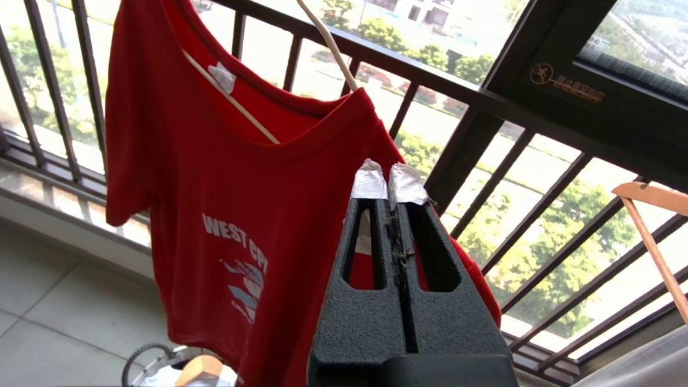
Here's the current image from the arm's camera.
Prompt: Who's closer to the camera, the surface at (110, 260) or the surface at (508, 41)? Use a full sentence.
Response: Comparing how far the surface at (110, 260) and the surface at (508, 41) are from the camera, the nearer is the surface at (508, 41).

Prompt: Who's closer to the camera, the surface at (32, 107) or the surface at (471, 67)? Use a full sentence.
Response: Comparing how far the surface at (32, 107) and the surface at (471, 67) are from the camera, the nearer is the surface at (471, 67).

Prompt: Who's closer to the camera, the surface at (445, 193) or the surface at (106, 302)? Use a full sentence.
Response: Comparing how far the surface at (445, 193) and the surface at (106, 302) are from the camera, the nearer is the surface at (445, 193).

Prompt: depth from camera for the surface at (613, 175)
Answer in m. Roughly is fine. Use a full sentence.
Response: The surface at (613, 175) is at a depth of 0.66 m.

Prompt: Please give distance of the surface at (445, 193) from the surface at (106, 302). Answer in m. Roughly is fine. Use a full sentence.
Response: distance from the surface at (445, 193) to the surface at (106, 302) is roughly 0.98 m

